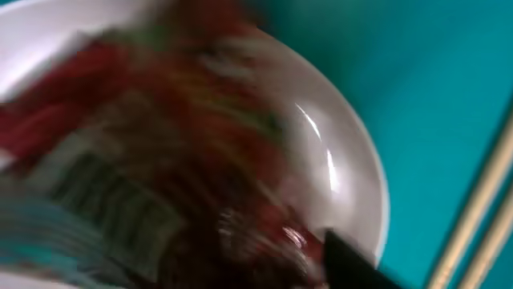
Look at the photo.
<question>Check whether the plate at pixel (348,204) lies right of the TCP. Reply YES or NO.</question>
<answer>YES</answer>
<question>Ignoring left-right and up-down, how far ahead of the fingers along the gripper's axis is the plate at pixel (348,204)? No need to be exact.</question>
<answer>Approximately 0.02 m.</answer>
